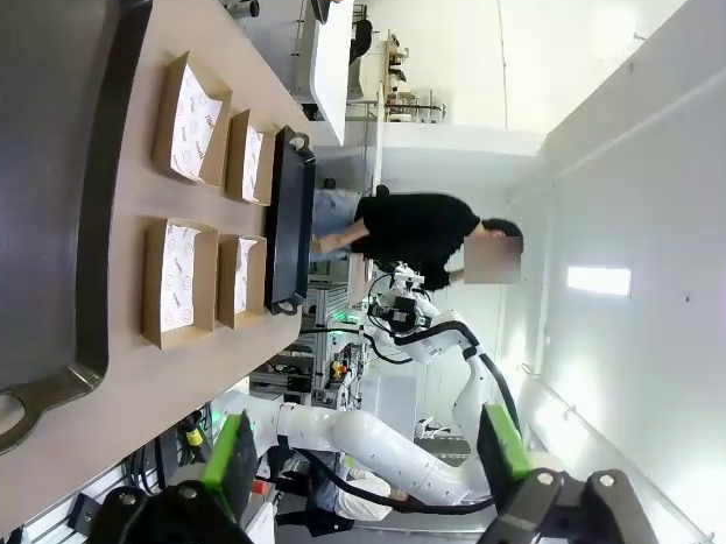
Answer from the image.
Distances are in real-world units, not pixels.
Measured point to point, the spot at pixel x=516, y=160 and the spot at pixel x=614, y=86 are 76.1 inches apart.
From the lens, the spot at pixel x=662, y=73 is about 71.2 inches away.
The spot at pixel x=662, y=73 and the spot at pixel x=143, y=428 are 109.0 inches apart.
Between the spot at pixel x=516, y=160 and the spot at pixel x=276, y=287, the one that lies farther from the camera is the spot at pixel x=516, y=160.
